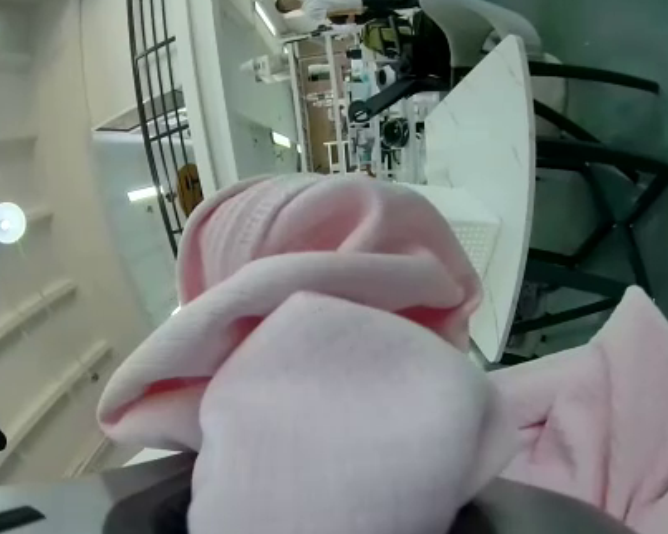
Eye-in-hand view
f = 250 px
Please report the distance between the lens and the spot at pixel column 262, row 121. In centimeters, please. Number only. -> 423
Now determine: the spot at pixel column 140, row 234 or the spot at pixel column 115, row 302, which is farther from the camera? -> spot at pixel column 140, row 234
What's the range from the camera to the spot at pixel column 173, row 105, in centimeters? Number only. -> 287
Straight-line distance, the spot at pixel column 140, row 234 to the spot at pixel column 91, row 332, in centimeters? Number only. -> 237
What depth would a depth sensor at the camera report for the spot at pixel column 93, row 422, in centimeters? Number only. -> 301
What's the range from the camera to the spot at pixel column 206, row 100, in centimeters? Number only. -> 266
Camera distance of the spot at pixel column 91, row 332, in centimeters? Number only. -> 339
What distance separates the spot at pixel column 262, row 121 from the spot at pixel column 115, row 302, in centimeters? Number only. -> 454
